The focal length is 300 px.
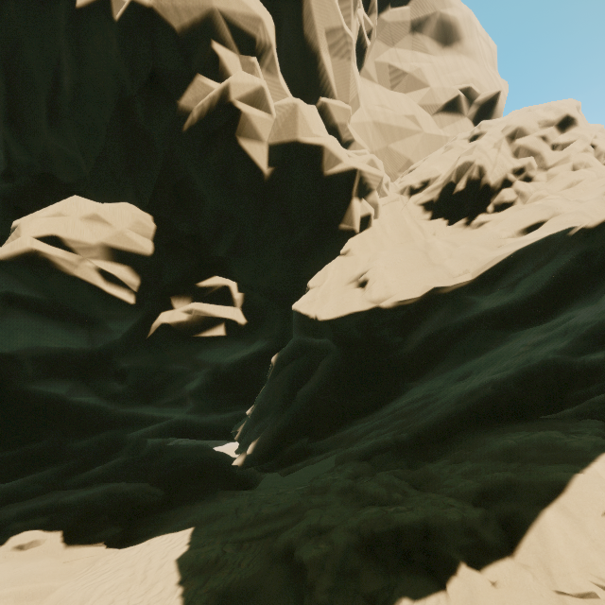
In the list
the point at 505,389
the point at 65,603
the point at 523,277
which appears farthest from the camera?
the point at 505,389

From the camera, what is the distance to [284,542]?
8414 mm

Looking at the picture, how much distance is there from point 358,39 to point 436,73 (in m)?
6.17

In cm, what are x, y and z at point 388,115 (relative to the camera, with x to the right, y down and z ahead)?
(504, -1099, 1781)

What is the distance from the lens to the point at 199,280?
10.5m

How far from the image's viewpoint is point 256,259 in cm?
1188

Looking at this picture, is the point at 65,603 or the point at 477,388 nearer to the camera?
the point at 65,603

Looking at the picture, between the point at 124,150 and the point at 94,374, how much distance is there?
8.17 metres

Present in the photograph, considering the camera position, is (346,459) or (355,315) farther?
(346,459)

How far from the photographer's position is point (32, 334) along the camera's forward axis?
1007 cm

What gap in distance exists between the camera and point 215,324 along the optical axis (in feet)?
33.6

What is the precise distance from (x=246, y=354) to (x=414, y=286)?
924 centimetres

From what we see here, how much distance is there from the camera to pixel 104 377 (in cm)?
1158

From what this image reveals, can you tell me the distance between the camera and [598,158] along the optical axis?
9477 mm

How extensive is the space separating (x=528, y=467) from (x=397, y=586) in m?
4.89

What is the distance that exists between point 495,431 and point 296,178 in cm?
1278

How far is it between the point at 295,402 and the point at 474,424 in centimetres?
1143

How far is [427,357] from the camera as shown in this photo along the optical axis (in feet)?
20.9

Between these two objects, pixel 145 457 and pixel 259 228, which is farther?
pixel 145 457

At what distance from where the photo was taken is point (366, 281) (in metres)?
7.33

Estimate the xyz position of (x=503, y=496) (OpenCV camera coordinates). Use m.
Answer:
(5.19, 5.02, 7.81)

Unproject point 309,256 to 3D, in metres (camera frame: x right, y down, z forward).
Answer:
(0.27, -1.75, 11.55)

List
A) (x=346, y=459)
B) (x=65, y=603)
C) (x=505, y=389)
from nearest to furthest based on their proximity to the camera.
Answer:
(x=65, y=603), (x=505, y=389), (x=346, y=459)
